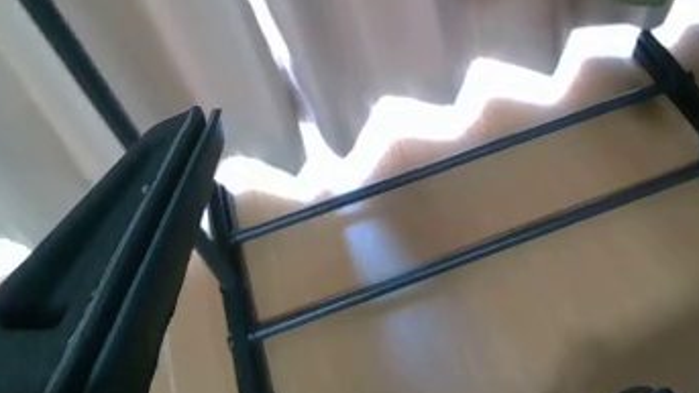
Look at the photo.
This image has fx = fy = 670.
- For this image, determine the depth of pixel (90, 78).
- Its depth is about 24.6in.
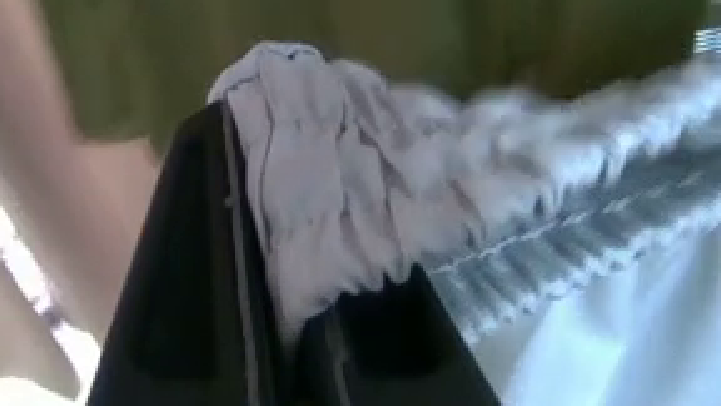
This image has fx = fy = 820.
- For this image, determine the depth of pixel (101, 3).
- Its depth is about 24.3in.
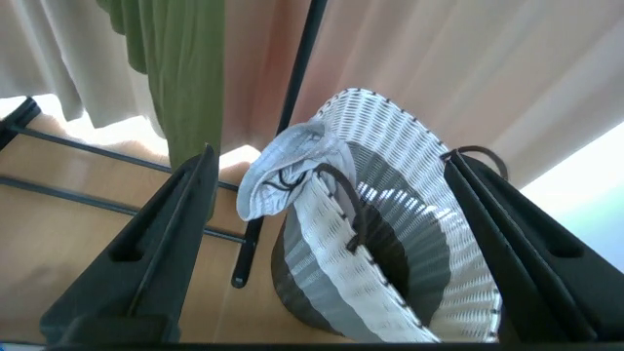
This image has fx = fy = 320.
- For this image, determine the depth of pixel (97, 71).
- Its depth is about 31.8in.
